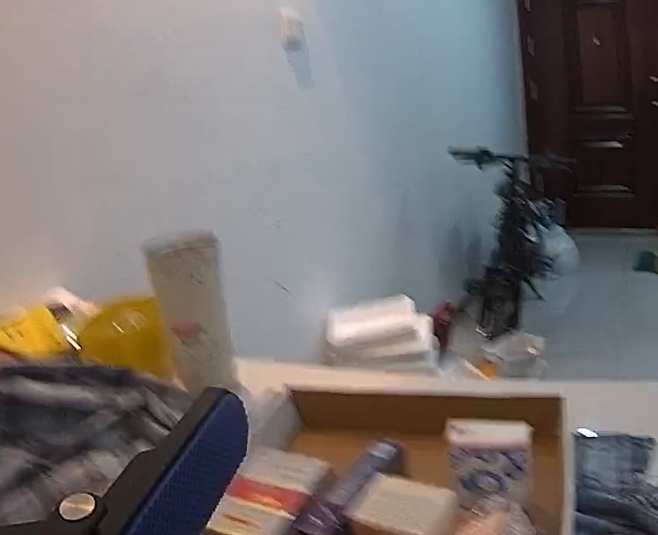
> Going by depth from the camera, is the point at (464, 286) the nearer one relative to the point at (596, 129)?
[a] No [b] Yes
b
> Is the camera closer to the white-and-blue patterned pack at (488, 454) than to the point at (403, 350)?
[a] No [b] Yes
b
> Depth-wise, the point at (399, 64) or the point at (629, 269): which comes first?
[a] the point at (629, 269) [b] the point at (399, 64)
b
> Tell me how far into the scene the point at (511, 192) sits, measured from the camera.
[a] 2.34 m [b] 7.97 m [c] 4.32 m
a
